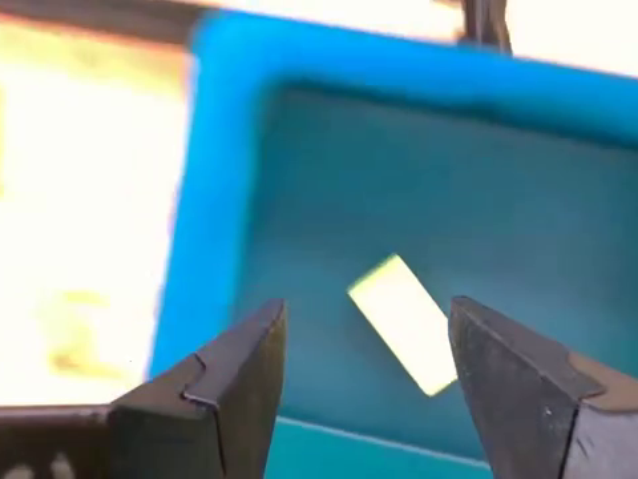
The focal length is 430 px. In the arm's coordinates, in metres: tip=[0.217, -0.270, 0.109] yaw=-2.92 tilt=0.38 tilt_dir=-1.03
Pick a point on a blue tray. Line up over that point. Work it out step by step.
Blue tray: pixel (230, 200)
Going straight down, the gripper lands at: (378, 277)
Offset right in the picture ≈ -0.071 m
Offset up in the picture ≈ 0.037 m
Picture right, in the arm's axes = (cos(yaw), sin(yaw)) = (cos(-2.92), sin(-2.92)) = (-0.976, -0.220)
Picture up, in the arm's axes = (-sin(yaw), cos(yaw)) = (0.220, -0.976)
Move = offset right × picture right + offset up × picture up = -0.071 × (-0.976, -0.220) + 0.037 × (0.220, -0.976) = (0.077, -0.020) m
New position = tip + move = (0.217, -0.270) + (0.077, -0.020) = (0.294, -0.290) m
Length of the move = √(0.077² + (-0.020)²) = 0.080 m
Lined up before the move (within 0.02 m)? 0.080 ≥ 0.02, so no
